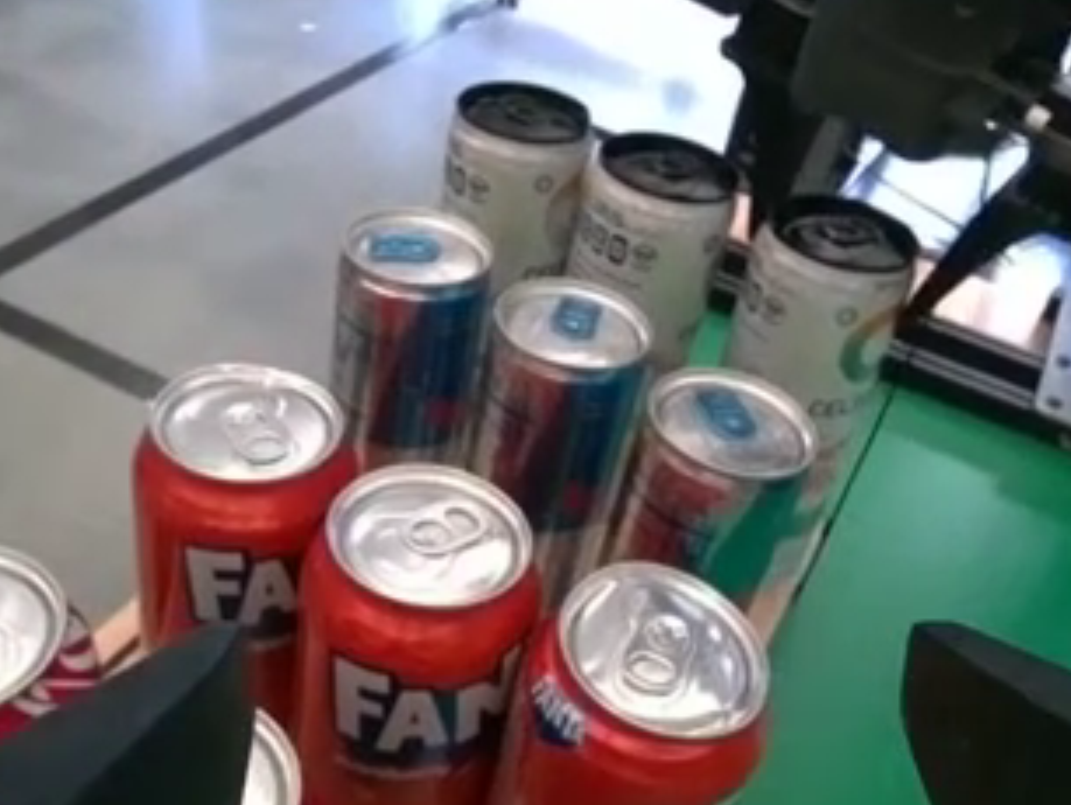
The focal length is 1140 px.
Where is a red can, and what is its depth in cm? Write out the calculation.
Position in the image: (414, 659)
Edge pixels: (303, 665), (516, 672)
Size in pixels = √((516 - 303)² + (672 - 665)²) = 213 px
Actual size ≈ 5.7 cm
Distance from the camera = focal length · actual size / size in pixels = 1140 · 5.7 / 213 = 30.5 cm
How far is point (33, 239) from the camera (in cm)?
205.3
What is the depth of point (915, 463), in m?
0.664
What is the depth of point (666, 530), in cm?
35.3
